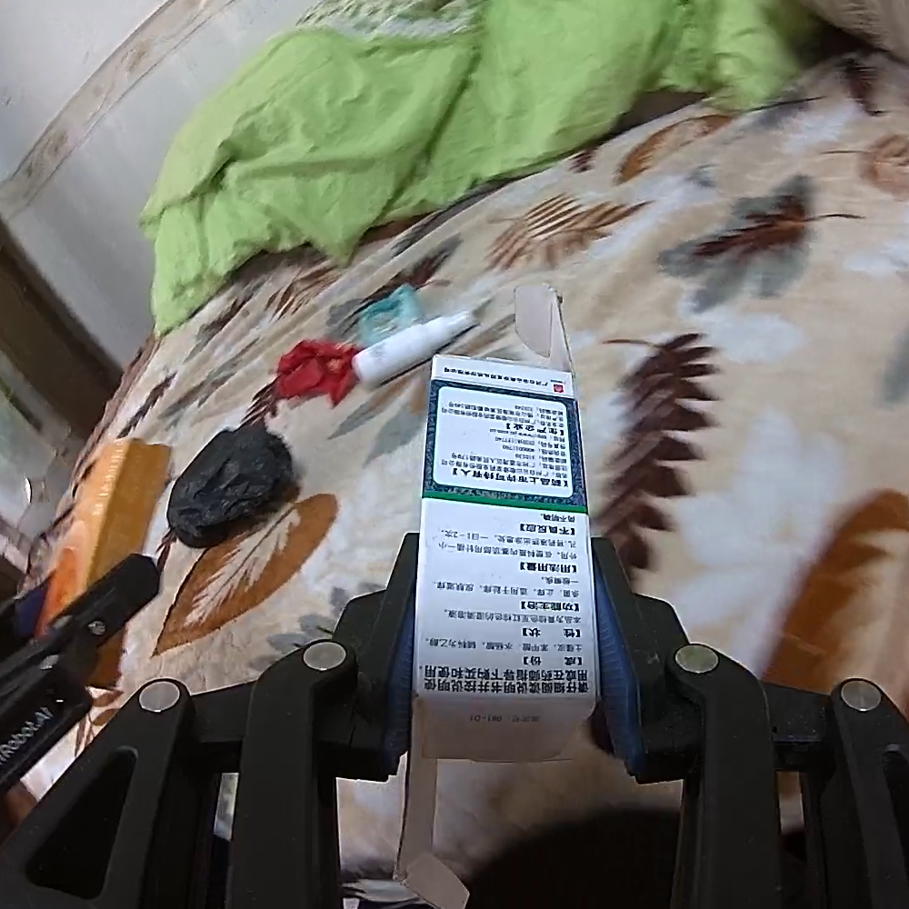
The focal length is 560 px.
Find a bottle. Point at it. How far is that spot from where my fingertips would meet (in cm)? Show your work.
Where the fingertips would meet: at (508, 556), depth ≈ 12.9 cm
Bottle: at (414, 344), depth ≈ 42.4 cm
Ahead = object depth − fingertip depth = 42.4 − 12.9 = 29.5 cm
Right of the fingertips ≈ -6.9 cm
Down from the fingertips ≈ -8.2 cm
Straight-line distance = √(ahead² + right² + down²) = √(29.5² + (-6.9)² + (-8.2)²) = 31.4 cm
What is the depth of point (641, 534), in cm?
23.6
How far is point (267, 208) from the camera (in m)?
0.655
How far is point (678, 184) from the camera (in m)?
0.454
